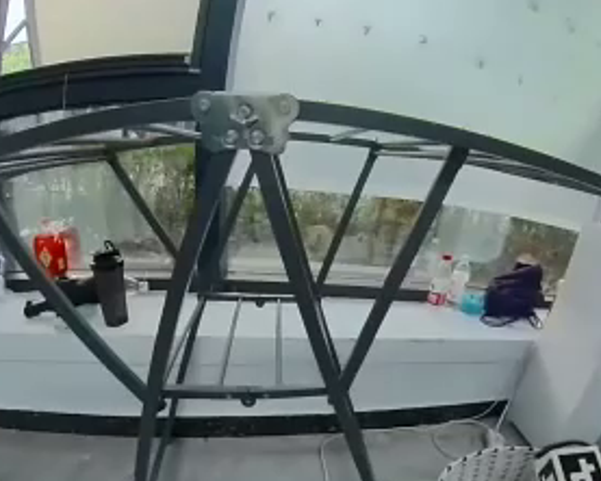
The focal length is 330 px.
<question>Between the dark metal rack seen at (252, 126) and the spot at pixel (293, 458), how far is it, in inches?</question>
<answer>35 inches</answer>
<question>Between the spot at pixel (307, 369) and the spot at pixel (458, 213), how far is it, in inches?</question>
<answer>33 inches</answer>
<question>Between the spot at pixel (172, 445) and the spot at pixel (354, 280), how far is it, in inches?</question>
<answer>32 inches</answer>
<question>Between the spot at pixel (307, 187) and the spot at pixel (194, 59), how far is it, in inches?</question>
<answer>20 inches</answer>
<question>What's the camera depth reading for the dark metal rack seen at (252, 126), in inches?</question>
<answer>12 inches</answer>
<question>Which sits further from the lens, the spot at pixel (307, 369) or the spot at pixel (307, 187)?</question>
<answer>the spot at pixel (307, 187)</answer>
